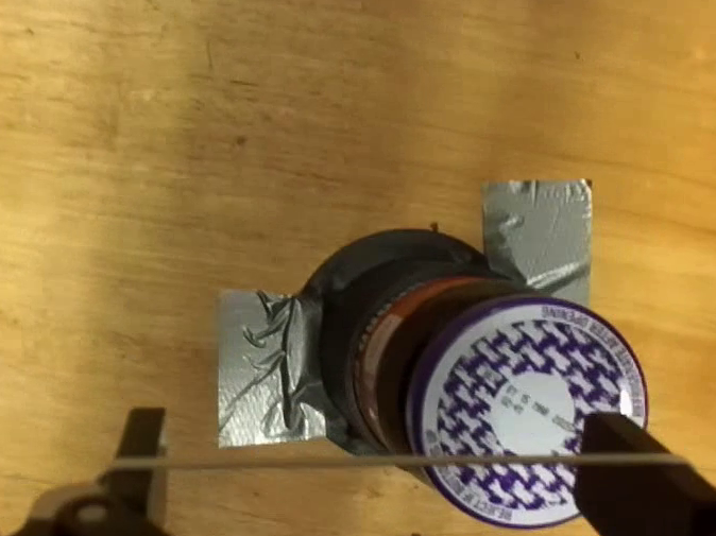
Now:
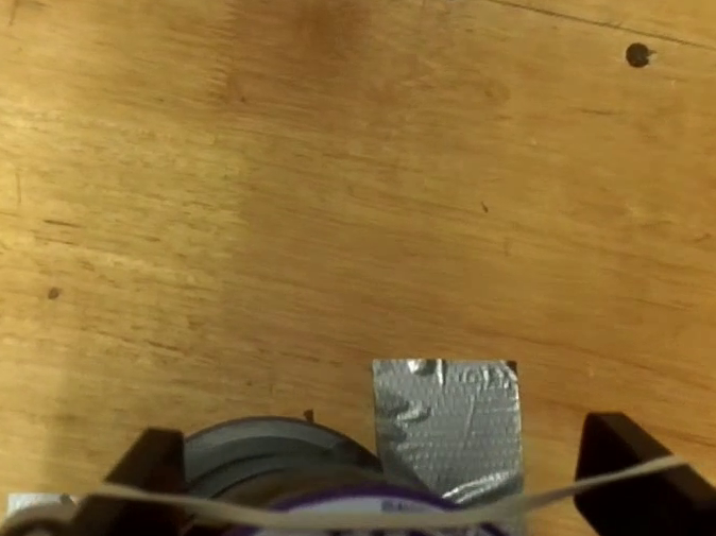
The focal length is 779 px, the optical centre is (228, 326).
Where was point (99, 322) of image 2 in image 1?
[277, 161]
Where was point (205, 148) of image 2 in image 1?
[354, 13]
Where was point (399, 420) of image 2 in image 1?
[501, 228]
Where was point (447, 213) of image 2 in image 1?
[547, 61]
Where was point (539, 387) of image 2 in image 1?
[607, 199]
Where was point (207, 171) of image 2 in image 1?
[356, 33]
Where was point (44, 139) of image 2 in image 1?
[225, 11]
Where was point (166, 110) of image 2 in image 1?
out of view
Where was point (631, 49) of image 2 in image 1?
out of view
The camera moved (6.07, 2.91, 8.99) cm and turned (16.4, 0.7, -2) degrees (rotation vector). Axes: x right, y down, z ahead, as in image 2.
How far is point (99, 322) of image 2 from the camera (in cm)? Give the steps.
In image 1: (277, 161)
Lens distortion: small
Corrected for the turn = (277, 161) rotated by (-16.4, -0.7, 2) degrees = (268, 388)
Parallax in x = 268 - 99 = 169 px
Pixels from centre = 268 - 228 = 40 px
Depth = (focal length × move right - pixels from centre × move ahead) / parallax = (779 × 6.07 - 40 × 8.99) / 169 = (4728.53 - 359.6) / 169 = 4368.93 / 169 = 25.9 cm
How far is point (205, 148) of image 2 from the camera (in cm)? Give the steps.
In image 1: (354, 13)
Lens distortion: small
Corrected for the turn = (354, 13) rotated by (-16.4, -0.7, 2) degrees = (342, 255)
Parallax in x = 342 - 205 = 137 px
Pixels from centre = 342 - 228 = 114 px
Depth = (focal length × move right - pixels from centre × move ahead) / parallax = (779 × 6.07 - 114 × 8.99) / 137 = (4728.53 - 1024.86) / 137 = 3703.67 / 137 = 27.0 cm
